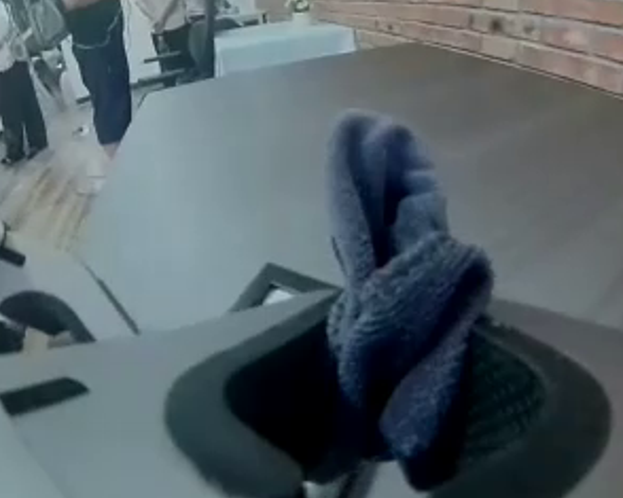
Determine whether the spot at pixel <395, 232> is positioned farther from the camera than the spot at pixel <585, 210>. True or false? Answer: false
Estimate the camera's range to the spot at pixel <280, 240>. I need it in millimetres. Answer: around 283 mm
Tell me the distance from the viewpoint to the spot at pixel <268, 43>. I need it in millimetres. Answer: around 1141 mm
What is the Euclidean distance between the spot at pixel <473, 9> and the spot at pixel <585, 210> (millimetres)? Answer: around 651 mm
